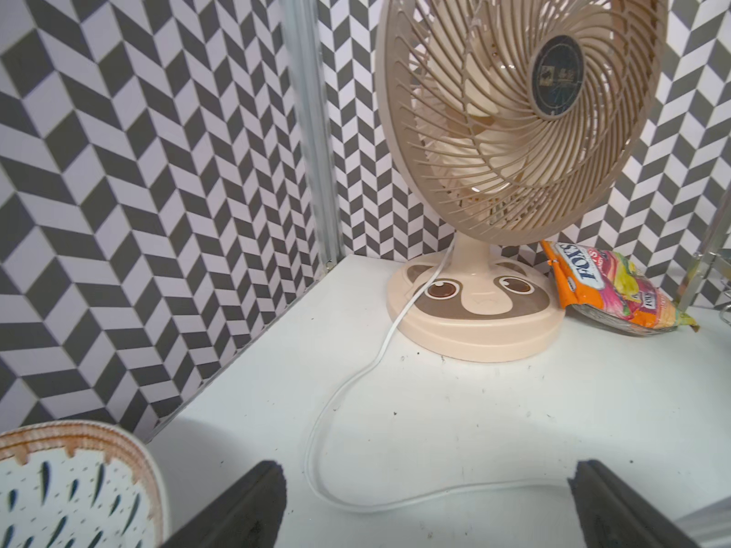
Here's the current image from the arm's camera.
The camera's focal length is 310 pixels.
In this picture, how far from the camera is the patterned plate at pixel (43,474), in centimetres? Roughly 19.5 centimetres
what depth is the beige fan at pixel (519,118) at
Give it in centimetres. Roughly 25.2 centimetres
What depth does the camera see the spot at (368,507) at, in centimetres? Roughly 20.5 centimetres
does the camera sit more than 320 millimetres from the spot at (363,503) No
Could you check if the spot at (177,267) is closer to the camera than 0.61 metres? Yes
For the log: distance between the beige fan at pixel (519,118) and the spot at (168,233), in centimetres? Roughly 33.0 centimetres
